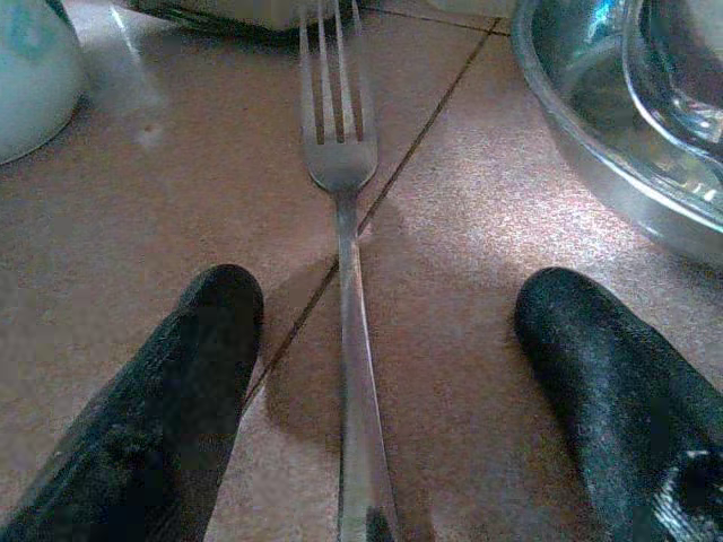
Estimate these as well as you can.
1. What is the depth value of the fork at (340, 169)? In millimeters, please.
approximately 131 millimeters
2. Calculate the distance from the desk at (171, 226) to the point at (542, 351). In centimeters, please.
approximately 10.4 centimeters
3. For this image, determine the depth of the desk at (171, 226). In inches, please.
approximately 5.1 inches
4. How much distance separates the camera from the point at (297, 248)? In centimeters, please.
approximately 12.1 centimeters
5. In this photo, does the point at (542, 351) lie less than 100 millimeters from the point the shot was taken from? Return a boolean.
true
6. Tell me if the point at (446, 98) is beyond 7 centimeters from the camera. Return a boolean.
true
